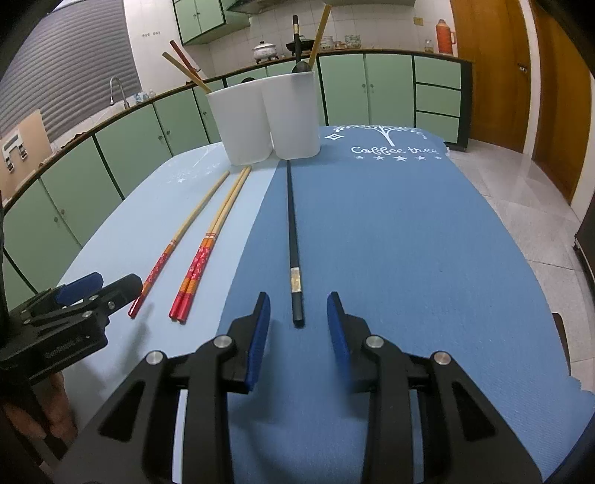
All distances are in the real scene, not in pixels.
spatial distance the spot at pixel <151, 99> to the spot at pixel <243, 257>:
168.1 cm
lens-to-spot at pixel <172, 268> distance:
18.4 cm
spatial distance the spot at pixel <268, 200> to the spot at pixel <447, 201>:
18.7 cm
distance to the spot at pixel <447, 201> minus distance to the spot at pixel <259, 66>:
-133.5 cm
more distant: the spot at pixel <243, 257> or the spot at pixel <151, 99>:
The spot at pixel <151, 99>
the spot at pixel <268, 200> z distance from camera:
23.6 cm
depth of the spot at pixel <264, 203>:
23.4 cm
